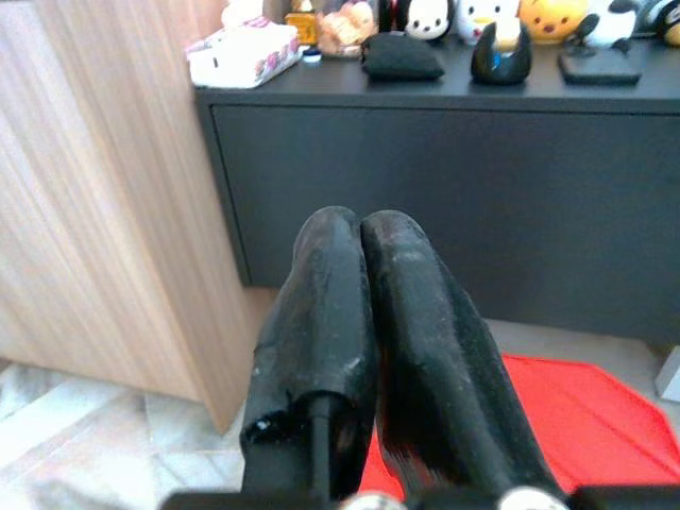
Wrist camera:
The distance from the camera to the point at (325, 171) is 23.3 inches.
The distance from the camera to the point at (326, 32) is 27.2 inches.
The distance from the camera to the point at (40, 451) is 30.3 inches.
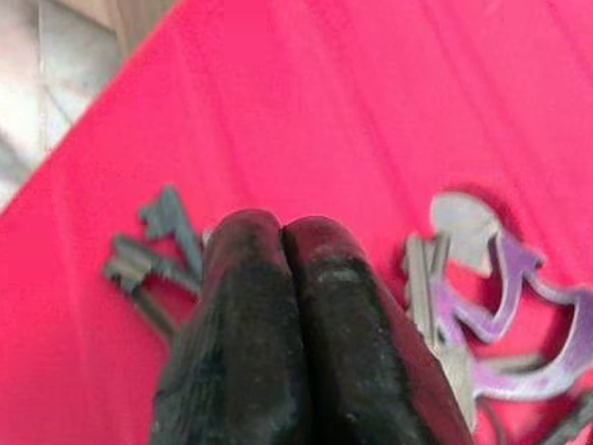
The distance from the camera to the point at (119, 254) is 5.8 inches.
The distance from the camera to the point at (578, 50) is 8.1 inches.
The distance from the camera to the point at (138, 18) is 25.0 inches.
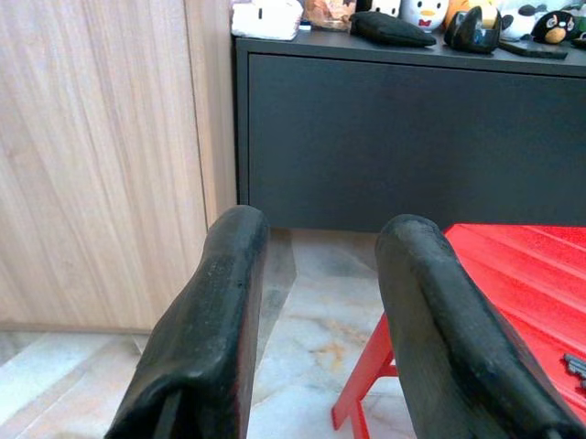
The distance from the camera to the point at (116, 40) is 15.8 inches.
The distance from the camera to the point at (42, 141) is 18.5 inches.
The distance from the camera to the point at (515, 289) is 12.5 inches.
